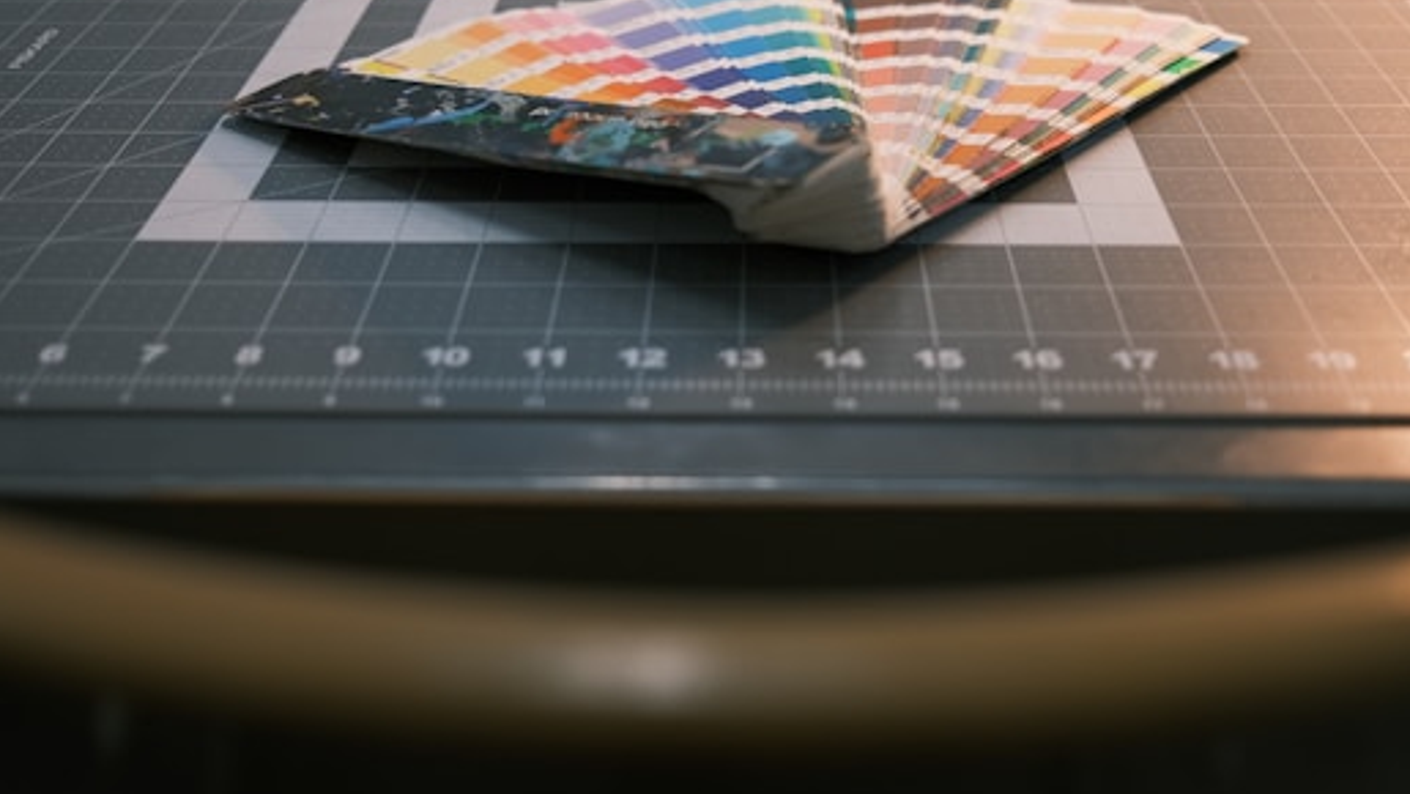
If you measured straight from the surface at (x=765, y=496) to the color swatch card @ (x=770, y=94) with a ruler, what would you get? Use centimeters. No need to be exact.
Roughly 20 cm.

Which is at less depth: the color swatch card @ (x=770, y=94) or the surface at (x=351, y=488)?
The surface at (x=351, y=488).

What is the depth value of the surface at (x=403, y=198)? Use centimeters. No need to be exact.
Roughly 74 cm.

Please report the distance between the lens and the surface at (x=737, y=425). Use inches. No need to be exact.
Roughly 25 in.

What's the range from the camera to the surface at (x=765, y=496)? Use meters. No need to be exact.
Roughly 0.62 m.

